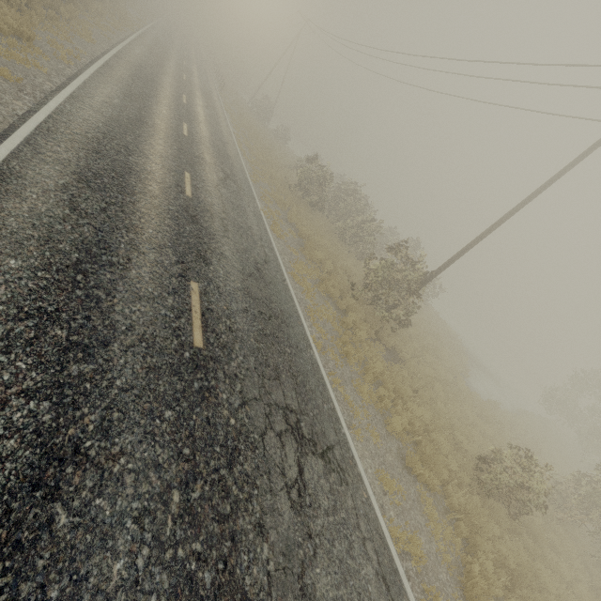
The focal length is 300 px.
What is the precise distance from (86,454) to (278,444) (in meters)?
2.79

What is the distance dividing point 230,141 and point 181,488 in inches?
777

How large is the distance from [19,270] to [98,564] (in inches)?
148

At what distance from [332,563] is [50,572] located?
348 cm

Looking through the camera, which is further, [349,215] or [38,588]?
[349,215]

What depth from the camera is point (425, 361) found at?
15.3 metres

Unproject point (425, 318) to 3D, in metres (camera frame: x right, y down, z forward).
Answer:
(9.27, 1.35, 22.22)

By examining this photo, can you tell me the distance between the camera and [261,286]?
8.55 metres

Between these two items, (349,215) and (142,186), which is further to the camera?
(349,215)

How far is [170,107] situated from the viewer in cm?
1452

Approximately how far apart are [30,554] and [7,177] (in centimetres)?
574

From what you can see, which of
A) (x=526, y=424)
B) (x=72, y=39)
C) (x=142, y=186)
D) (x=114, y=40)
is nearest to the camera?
(x=142, y=186)

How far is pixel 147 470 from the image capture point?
353 cm

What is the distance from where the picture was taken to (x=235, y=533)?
370 centimetres

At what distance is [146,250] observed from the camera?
20.3 feet

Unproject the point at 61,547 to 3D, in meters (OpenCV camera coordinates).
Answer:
(-2.13, 2.21, 2.68)

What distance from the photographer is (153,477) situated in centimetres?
352

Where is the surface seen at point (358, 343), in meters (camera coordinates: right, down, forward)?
(2.10, 1.56, 10.95)

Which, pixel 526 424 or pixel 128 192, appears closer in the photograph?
pixel 128 192

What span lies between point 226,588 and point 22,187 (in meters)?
6.80

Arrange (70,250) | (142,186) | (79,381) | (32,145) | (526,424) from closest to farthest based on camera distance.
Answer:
(79,381)
(70,250)
(32,145)
(142,186)
(526,424)

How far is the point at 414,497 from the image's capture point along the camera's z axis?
7.15m

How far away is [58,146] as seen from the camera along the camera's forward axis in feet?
22.0
